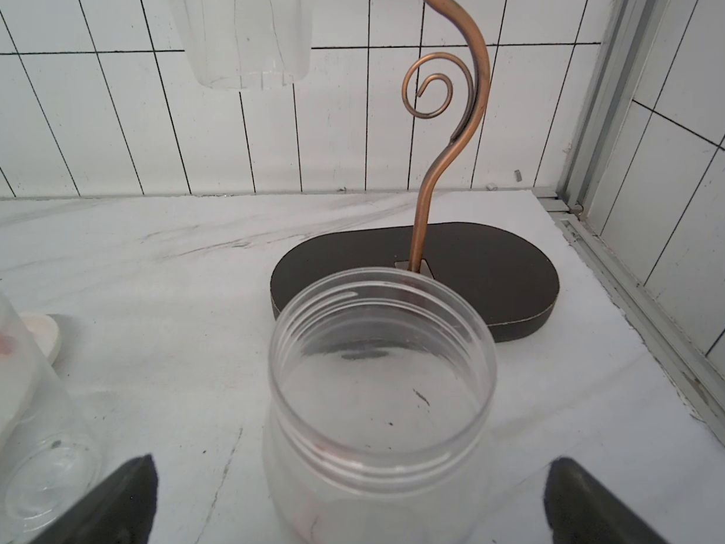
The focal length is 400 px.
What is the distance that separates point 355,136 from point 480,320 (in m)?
0.249

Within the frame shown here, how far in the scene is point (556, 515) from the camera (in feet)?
0.316

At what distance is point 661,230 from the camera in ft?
1.197

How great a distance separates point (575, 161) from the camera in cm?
45.0

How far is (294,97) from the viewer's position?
0.404m

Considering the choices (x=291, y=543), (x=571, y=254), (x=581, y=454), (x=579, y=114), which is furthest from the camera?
(x=579, y=114)

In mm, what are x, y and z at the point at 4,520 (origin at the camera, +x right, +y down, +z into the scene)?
(-168, 108, 184)

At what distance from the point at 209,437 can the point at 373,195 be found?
0.958 ft

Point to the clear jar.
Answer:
(382, 420)

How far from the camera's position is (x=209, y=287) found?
1.058 feet

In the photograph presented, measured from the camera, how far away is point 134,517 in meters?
0.085

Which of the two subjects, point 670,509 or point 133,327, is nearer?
point 670,509

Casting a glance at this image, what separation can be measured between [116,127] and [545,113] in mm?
462

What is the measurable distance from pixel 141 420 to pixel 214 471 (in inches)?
2.30

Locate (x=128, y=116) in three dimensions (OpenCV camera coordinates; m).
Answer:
(-0.249, -0.155, 0.405)

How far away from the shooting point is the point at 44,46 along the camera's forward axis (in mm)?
364

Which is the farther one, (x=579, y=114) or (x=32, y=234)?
(x=579, y=114)

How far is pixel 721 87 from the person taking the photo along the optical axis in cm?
30.5
